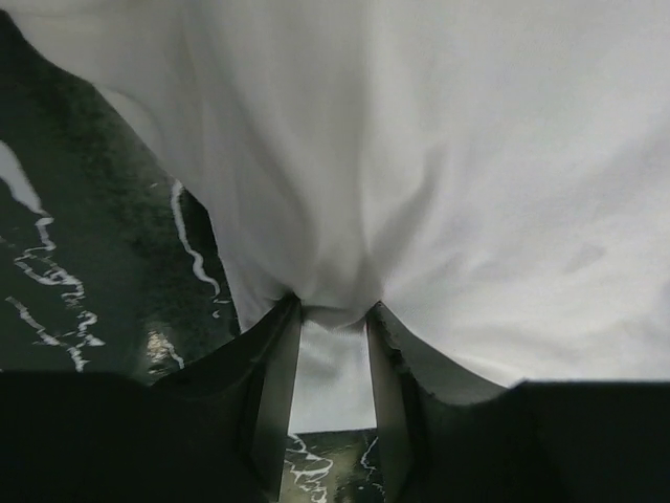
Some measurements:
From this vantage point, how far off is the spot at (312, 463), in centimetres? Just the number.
25.1
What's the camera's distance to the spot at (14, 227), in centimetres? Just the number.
11.6
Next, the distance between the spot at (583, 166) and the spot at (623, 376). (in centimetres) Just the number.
11.8
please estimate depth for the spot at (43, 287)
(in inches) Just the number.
5.1
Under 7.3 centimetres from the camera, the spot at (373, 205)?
Nope
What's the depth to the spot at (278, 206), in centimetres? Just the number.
12.8
